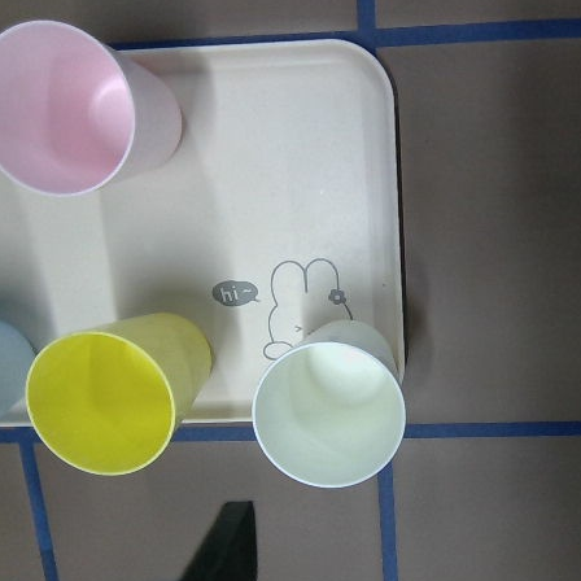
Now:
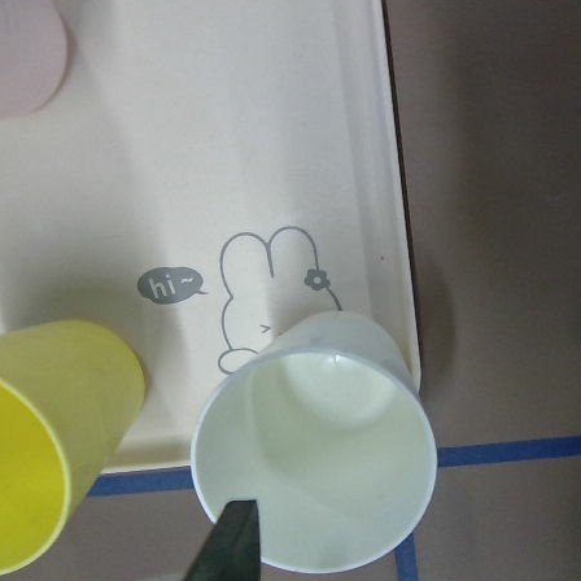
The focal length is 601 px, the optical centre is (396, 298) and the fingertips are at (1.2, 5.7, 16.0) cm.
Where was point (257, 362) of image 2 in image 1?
[293, 352]
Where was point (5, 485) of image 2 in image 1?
[119, 422]
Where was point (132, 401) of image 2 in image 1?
[205, 373]
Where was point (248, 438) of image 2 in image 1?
[285, 403]
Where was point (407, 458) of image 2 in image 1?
[389, 422]
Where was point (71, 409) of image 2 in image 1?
[176, 372]
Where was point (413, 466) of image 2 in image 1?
[391, 427]
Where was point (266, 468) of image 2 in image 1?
[295, 424]
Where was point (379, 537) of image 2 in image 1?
[365, 470]
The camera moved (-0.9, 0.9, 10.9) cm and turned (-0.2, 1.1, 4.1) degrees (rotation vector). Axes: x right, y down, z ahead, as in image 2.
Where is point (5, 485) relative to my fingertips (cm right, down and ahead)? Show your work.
In image 1: (119, 422)
Lens distortion: small
Corrected for the turn = (119, 422) rotated by (0.2, -1.1, -4.1) degrees = (115, 441)
Disparity in x = 115 - 5 = 110 px
Pixels from centre = 115 - 396 = -281 px
Depth = (focal length * move right - pixels from centre * move ahead) / disparity = (601 * (-0.9) - (-281) * 10.9) / 110 = (-540.9 - (-3062.9)) / 110 = 2522 / 110 = 22.9 cm
Right of the camera = (x - centre x) * depth / focal length = (5 - 396) * 22.9 / 601 = -14.9 cm
Down from the camera = (y - centre y) * depth / focal length = (485 - 298) * 22.9 / 601 = 7.1 cm
Offset = (right, down, depth) - fingertips = (-14.9, 7.1, 22.9) - (1.2, 5.7, 16.0) = (-16.1, 1.4, 6.9) cm
Is that point where the fingertips would close? no
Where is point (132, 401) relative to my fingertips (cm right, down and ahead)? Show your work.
In image 1: (205, 373)
Lens distortion: small
Corrected for the turn = (205, 373) rotated by (0.2, -1.1, -4.1) degrees = (198, 385)
Disparity in x = 198 - 132 = 66 px
Pixels from centre = 198 - 396 = -198 px
Depth = (focal length * move right - pixels from centre * move ahead) / disparity = (601 * (-0.9) - (-198) * 10.9) / 66 = (-540.9 - (-2158.2)) / 66 = 1617.3 / 66 = 24.5 cm
Right of the camera = (x - centre x) * depth / focal length = (132 - 396) * 24.5 / 601 = -10.8 cm
Down from the camera = (y - centre y) * depth / focal length = (401 - 298) * 24.5 / 601 = 4.2 cm
Offset = (right, down, depth) - fingertips = (-10.8, 4.2, 24.5) - (1.2, 5.7, 16.0) = (-12.0, -1.5, 8.5) cm
Is that point where the fingertips would close? no
